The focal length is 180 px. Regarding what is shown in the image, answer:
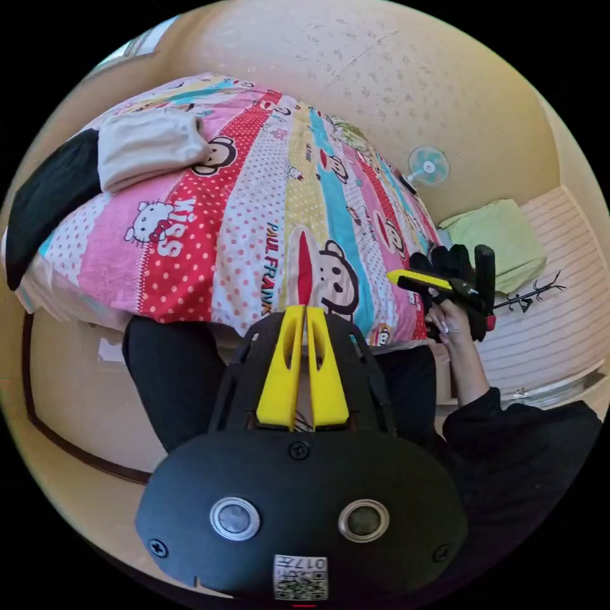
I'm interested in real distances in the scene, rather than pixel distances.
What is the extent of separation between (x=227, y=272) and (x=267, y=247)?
0.08 meters

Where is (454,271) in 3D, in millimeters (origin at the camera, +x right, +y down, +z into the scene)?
(524, -140, 511)

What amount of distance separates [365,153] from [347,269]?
3.744 ft

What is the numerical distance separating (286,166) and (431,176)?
1435 mm

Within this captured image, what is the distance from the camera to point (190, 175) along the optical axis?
243 millimetres

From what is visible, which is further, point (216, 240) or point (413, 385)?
point (413, 385)

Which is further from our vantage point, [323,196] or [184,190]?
[323,196]

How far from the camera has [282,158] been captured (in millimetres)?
399

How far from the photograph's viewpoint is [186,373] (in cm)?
19.8

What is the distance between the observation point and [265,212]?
0.30m

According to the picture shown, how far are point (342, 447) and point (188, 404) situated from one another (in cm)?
22.7

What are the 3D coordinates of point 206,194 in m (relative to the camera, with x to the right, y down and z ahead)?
(-0.180, -0.205, 0.247)

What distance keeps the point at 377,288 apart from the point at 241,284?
12.43 inches

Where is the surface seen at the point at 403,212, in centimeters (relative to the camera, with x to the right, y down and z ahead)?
(51.0, -52.9, 80.9)

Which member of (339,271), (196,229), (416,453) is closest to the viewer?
(416,453)

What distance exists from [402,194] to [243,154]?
1113 millimetres

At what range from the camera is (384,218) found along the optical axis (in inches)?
24.74

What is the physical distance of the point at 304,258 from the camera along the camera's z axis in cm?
31.6

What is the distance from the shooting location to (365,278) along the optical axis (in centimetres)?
40.7

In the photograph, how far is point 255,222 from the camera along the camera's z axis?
28.2cm

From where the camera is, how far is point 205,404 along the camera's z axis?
194 millimetres

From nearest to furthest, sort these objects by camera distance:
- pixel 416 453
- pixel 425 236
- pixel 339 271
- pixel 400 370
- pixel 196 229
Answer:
pixel 416 453
pixel 196 229
pixel 339 271
pixel 400 370
pixel 425 236

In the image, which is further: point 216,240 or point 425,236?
point 425,236
